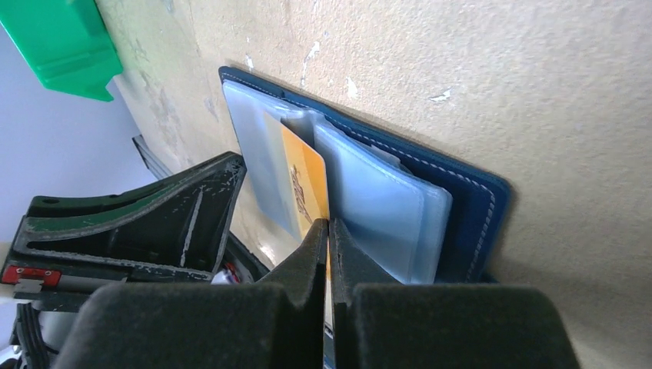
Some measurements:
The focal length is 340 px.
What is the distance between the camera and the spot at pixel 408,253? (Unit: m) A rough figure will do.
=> Maybe 0.13 meters.
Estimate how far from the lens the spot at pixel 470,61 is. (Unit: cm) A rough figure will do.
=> It's about 8 centimeters away.
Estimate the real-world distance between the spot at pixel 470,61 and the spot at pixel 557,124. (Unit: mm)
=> About 25 millimeters.
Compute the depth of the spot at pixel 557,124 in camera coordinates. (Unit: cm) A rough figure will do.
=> It's roughly 8 centimeters from the lens.
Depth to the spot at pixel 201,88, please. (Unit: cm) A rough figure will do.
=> Looks like 23 centimeters.
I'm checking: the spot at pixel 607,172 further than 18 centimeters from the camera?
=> No.
